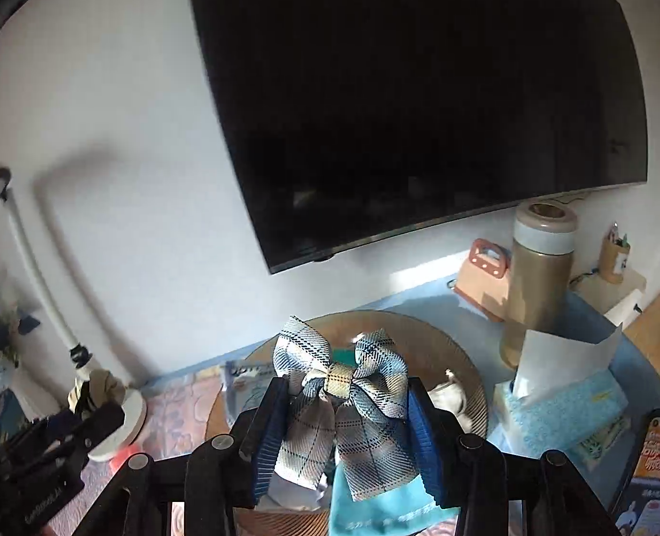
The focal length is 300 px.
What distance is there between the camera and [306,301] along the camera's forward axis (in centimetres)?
46.3

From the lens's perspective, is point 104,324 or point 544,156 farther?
point 104,324

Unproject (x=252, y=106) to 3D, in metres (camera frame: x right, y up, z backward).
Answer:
(-0.073, 0.154, -0.243)

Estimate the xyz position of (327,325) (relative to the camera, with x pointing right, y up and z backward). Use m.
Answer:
(-0.003, -0.069, -0.349)

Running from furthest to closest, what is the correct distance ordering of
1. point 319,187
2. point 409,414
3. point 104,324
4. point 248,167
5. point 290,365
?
point 104,324, point 319,187, point 248,167, point 290,365, point 409,414

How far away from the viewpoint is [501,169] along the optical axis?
0.325 metres

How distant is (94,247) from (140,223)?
0.298 ft

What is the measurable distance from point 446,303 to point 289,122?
1.148 feet

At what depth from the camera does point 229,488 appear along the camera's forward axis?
55mm

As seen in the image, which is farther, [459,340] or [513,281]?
[459,340]

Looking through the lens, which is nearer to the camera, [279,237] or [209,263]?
[279,237]

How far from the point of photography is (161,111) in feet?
0.976

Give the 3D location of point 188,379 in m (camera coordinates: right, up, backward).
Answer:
(-0.235, -0.175, -0.421)

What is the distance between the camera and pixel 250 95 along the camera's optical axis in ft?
0.781

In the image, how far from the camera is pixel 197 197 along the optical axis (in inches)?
14.12

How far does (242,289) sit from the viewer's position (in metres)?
0.429

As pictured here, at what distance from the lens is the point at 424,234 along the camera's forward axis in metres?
0.464

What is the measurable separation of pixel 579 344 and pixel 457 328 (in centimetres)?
22.1

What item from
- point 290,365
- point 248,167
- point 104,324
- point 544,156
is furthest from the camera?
point 104,324

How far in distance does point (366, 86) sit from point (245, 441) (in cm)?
30.4

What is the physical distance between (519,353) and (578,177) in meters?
0.346

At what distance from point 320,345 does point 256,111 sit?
23.0cm

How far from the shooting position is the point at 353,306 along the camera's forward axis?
48.8cm
